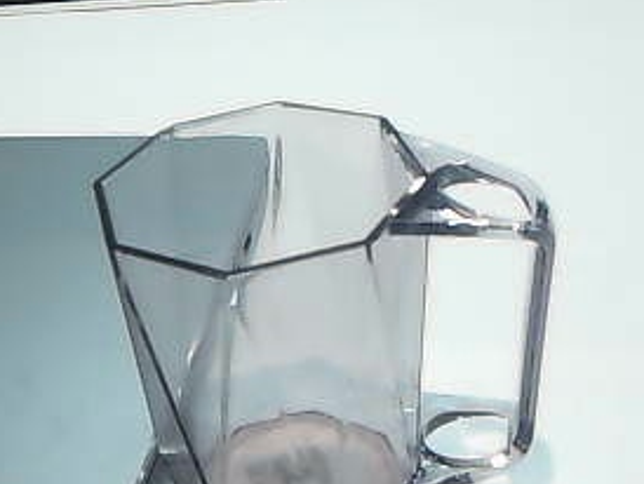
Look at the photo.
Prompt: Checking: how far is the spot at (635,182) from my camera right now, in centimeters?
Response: 43.1cm

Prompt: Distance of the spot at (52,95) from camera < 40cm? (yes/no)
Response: no

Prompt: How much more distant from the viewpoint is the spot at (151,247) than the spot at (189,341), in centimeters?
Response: 4.0cm

